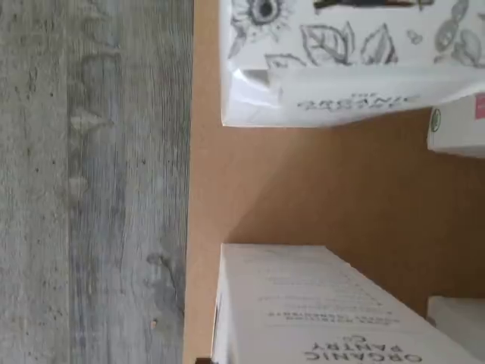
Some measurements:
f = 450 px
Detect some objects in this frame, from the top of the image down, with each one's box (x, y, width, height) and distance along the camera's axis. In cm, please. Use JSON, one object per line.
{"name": "brown cardboard sheet", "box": [183, 0, 302, 364], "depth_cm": 28.4}
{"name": "white cardboard box", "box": [220, 0, 265, 127], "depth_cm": 9.2}
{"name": "white cardboard box", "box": [427, 93, 58, 65], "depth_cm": 24.5}
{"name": "white cardboard box", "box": [428, 297, 57, 65], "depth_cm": 24.9}

